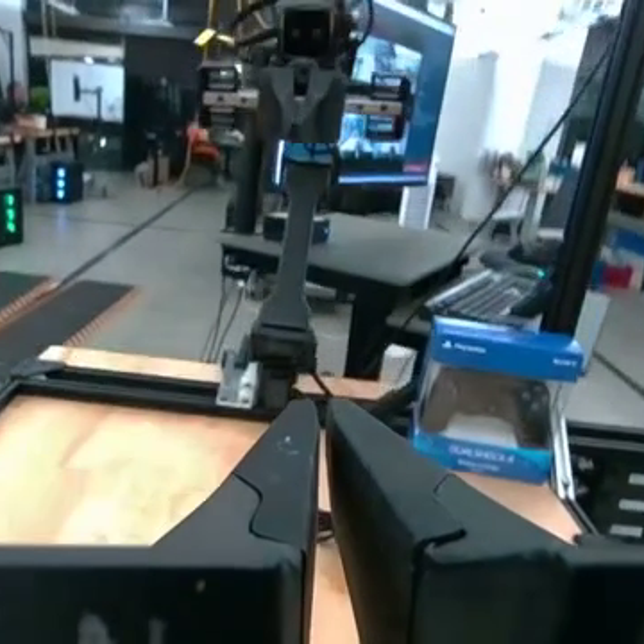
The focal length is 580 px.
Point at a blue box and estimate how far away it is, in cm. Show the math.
Location: (503, 369)
Opposite edges: (484, 472), (509, 328)
Size in pixels = sqrt((509 - 484)**2 + (472 - 328)**2) = 146 px
Real size ~ 18.7 cm
Depth = focal length * real size / size in pixels = 580 * 18.7 / 146 = 74.3 cm
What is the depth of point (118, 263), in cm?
450.6
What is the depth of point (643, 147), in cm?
505.7
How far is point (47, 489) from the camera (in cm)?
62.8
